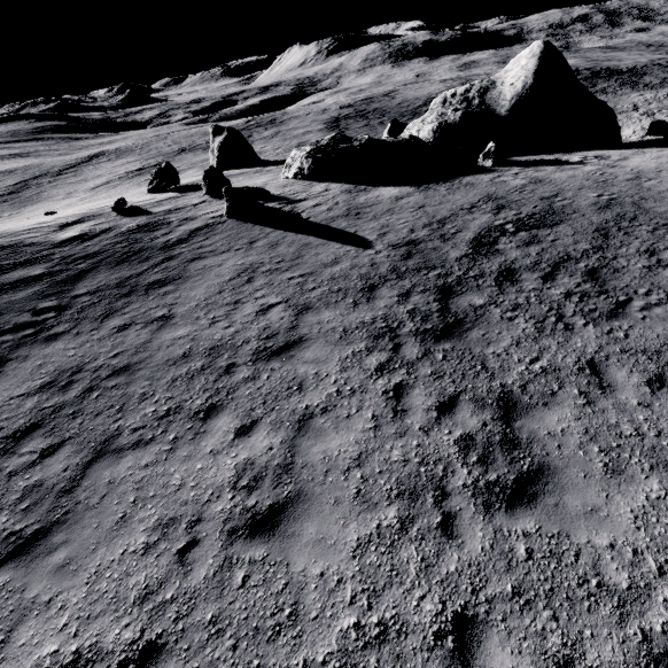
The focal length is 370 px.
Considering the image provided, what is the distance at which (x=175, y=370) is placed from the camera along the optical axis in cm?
915

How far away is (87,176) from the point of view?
54133 millimetres

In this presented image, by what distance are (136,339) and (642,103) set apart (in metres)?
67.9

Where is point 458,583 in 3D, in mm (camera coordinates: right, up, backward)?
(1707, -3426, -5127)

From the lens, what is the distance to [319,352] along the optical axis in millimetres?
9106

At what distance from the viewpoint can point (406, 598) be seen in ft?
16.6

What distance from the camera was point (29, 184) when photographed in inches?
2148

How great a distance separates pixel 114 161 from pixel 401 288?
67.5 metres

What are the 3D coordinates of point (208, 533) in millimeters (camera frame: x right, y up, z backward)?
(-2061, -3252, -6035)

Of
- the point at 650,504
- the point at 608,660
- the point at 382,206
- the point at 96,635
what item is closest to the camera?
the point at 608,660

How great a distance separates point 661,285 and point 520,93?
2104cm

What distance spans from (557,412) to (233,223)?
1416 cm

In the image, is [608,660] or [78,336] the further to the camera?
[78,336]

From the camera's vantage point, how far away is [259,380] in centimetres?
859

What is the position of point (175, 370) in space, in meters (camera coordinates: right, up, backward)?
(-3.98, -0.90, -9.15)

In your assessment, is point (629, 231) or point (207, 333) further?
point (629, 231)

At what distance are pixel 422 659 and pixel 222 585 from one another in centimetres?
287

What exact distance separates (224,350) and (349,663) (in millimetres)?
6839

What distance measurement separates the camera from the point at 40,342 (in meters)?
10.6

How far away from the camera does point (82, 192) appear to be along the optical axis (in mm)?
47483

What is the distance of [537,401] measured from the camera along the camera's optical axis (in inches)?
289

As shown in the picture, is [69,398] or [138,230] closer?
[69,398]

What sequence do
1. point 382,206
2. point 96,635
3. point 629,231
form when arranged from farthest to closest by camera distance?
point 382,206, point 629,231, point 96,635
